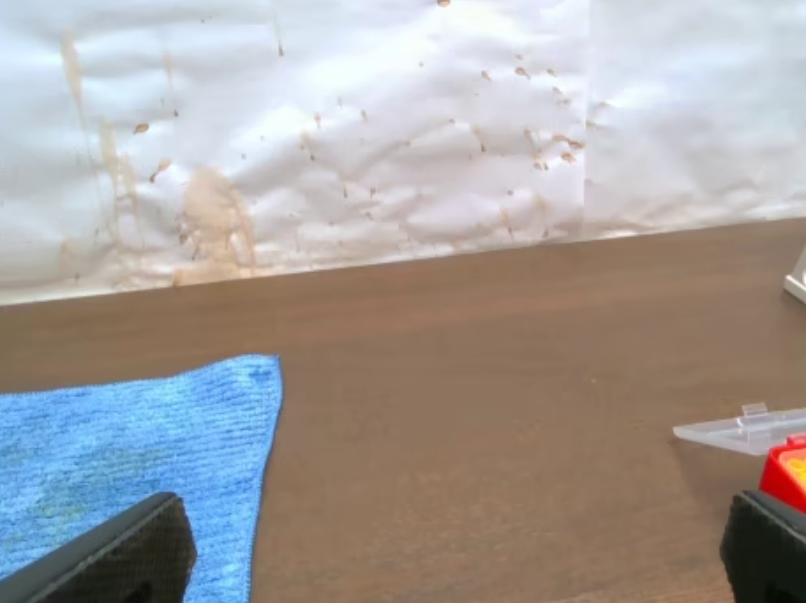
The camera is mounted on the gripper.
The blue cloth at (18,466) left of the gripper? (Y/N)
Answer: Y.
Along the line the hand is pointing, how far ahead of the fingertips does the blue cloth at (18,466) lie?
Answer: Something like 19.3 cm.
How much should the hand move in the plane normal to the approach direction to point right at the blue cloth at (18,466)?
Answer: The gripper should go 28.5 cm to the left and 17.4 cm down.
